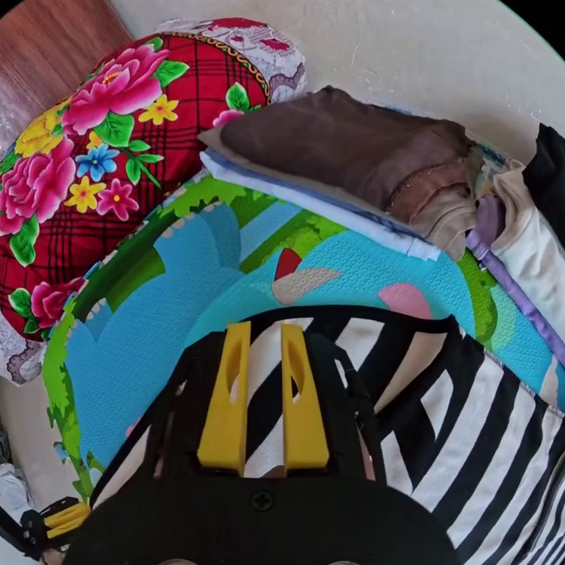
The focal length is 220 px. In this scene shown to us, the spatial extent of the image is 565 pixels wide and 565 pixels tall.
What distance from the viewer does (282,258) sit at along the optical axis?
29.0 centimetres

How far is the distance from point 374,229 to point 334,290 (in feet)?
0.307

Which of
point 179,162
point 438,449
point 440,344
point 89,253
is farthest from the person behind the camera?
point 179,162

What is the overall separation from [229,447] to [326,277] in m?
0.231

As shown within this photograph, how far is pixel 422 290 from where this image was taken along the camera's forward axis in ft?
0.779

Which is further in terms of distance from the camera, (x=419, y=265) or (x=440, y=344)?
(x=419, y=265)

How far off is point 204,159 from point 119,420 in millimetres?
463

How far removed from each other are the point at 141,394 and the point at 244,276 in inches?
8.10

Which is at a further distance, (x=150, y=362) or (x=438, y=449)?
(x=150, y=362)

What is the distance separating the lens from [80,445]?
198 mm

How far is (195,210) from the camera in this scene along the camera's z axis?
1.217 feet

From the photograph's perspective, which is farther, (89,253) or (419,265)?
(89,253)

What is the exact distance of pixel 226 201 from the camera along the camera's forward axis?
367mm

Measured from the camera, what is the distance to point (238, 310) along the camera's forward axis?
0.263m

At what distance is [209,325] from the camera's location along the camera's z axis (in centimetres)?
26.0

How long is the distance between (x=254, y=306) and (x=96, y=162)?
1.340 ft

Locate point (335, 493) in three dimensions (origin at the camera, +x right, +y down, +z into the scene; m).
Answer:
(0.015, 0.050, 0.038)

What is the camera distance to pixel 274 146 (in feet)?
1.052

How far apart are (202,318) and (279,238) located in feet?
0.478

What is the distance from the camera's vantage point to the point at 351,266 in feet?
0.878

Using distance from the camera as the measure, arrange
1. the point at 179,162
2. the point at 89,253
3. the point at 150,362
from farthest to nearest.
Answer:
the point at 179,162
the point at 89,253
the point at 150,362

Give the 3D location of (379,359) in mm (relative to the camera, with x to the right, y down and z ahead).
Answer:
(98, 72, 203)

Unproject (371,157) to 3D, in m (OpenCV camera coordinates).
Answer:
(0.109, -0.155, 0.247)
